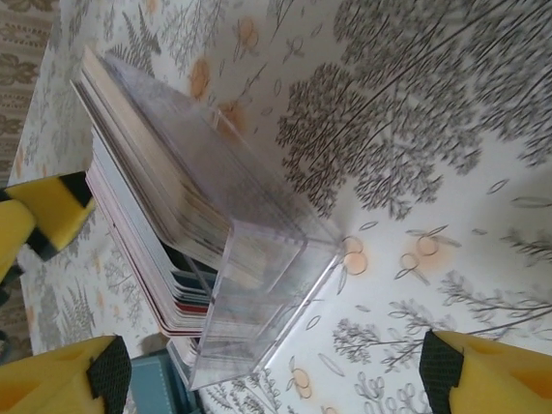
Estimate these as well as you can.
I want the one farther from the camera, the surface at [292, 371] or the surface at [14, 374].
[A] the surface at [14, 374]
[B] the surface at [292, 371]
B
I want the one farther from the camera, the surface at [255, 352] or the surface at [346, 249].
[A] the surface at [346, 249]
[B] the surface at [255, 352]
B
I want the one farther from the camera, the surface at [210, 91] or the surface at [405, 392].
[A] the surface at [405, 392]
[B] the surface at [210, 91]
B
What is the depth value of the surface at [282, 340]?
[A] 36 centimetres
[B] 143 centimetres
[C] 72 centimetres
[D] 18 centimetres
D
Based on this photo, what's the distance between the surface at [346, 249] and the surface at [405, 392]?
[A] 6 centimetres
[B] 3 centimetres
A
